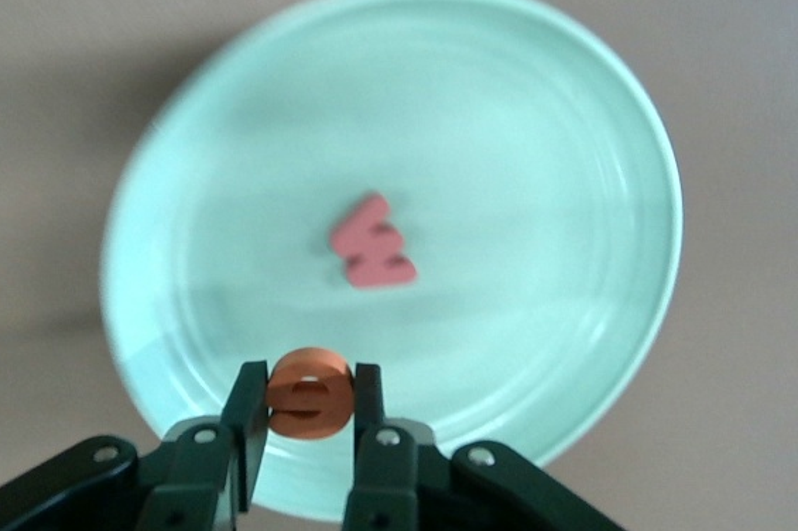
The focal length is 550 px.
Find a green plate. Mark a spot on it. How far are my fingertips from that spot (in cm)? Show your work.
Where the fingertips would meet: at (313, 396), depth ≈ 16.4 cm
Green plate: at (456, 99), depth ≈ 18.7 cm
Ahead = object depth - fingertip depth = 18.7 - 16.4 = 2.3 cm
Right of the fingertips ≈ 4.7 cm
Down from the fingertips ≈ -9.3 cm
Total distance = √(ahead² + right² + down²) = √(2.3² + 4.7² + (-9.3)²) = 10.7 cm
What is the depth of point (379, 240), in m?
0.195
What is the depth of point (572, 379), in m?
0.219
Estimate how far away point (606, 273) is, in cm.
21.0
